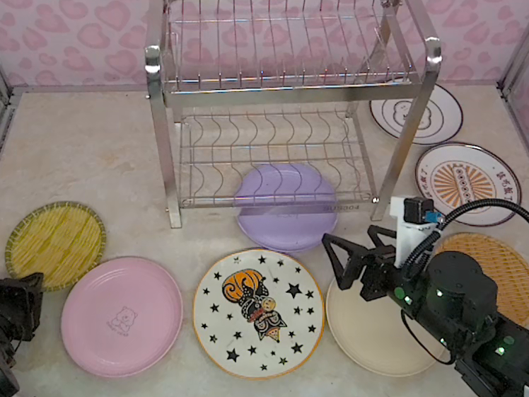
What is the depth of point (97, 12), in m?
1.106
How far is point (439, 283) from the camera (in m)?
0.584
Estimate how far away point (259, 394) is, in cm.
81.2
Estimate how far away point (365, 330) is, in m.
0.858
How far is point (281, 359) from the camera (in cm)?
83.1
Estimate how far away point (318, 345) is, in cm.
84.5
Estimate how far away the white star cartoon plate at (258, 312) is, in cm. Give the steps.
Real span ≈ 21.2 cm
Opposite edges: (212, 266), (305, 359)
Apparent span = sqrt((305 - 212)^2 + (359 - 266)^2) = 132 px
Focal length ≈ 530 px
Depth = focal length * real span / apparent span = 530 * 21.2 / 132 = 85.1 cm
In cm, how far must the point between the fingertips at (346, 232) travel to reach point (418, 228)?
13.2
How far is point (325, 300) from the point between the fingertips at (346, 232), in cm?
16.1
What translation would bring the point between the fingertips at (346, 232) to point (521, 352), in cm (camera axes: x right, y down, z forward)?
14.6, 9.3, -20.2
